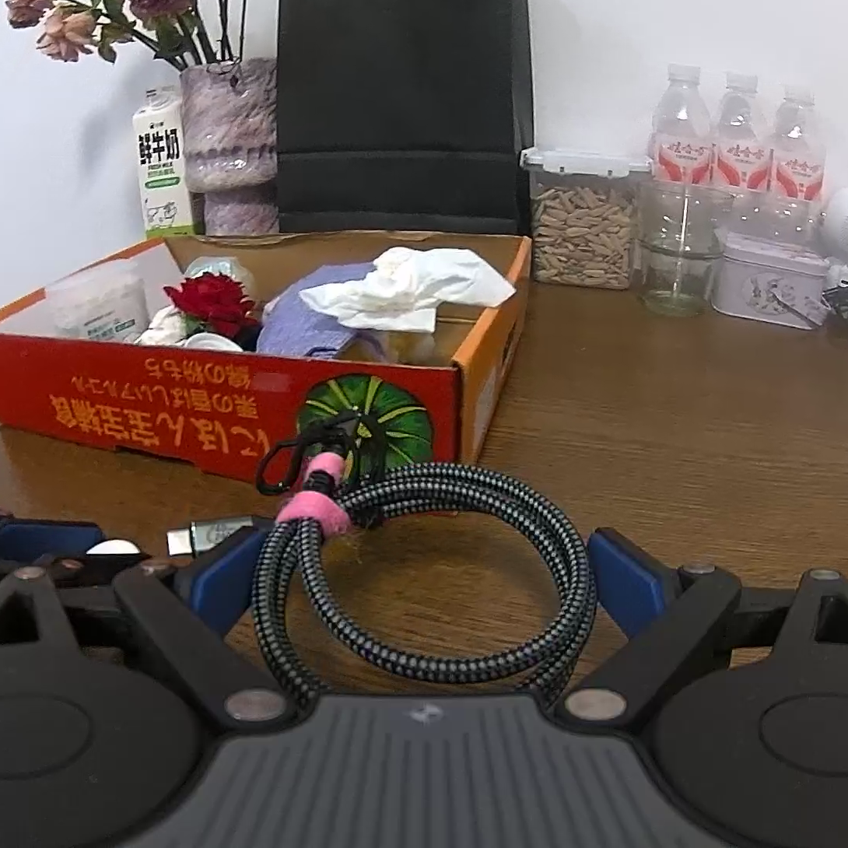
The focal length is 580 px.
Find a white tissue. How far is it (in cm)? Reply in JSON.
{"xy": [398, 298], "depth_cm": 27.0}
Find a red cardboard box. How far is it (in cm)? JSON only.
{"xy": [213, 411], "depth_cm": 24.7}
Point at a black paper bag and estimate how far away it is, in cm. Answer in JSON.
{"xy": [403, 108], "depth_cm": 49.8}
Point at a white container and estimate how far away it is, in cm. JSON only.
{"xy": [766, 281], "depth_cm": 43.9}
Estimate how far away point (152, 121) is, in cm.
59.6
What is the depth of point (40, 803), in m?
0.03
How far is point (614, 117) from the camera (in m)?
0.54
